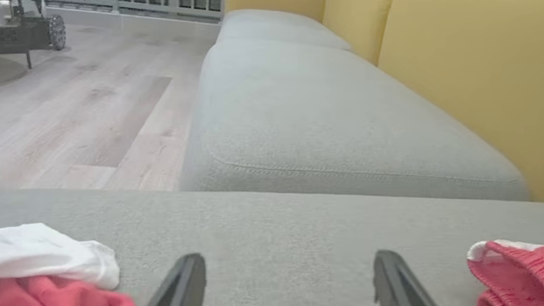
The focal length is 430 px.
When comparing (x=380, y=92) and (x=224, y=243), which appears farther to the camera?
(x=380, y=92)

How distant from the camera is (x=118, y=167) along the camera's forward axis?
1310mm

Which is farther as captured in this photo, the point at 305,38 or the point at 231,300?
the point at 305,38

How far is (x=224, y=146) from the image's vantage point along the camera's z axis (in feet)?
2.150

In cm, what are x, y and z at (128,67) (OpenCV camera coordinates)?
(-81.9, -48.5, 252.8)

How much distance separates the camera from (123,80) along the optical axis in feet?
7.342

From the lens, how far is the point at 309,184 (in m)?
0.626

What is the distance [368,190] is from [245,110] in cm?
26.1

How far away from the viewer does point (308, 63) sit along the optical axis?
1146mm

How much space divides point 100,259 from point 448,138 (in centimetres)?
62.5

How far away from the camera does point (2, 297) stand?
0.235 meters

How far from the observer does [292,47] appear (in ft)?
4.431

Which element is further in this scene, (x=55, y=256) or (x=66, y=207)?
(x=66, y=207)

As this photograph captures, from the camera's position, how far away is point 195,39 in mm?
3587

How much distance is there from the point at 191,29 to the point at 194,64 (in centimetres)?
104.5

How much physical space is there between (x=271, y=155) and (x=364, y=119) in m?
0.208

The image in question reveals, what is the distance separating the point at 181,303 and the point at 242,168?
1.758 ft

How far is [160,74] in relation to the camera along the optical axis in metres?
2.411

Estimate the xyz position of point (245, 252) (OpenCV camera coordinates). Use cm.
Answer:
(-2.1, 7.9, 33.4)

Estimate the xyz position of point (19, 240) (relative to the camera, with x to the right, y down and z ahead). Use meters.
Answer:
(-0.171, 0.059, 0.289)

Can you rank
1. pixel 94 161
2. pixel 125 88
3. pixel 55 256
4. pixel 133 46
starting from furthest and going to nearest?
pixel 133 46, pixel 125 88, pixel 94 161, pixel 55 256

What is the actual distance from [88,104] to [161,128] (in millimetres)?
400

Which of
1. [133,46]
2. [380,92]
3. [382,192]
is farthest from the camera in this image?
[133,46]
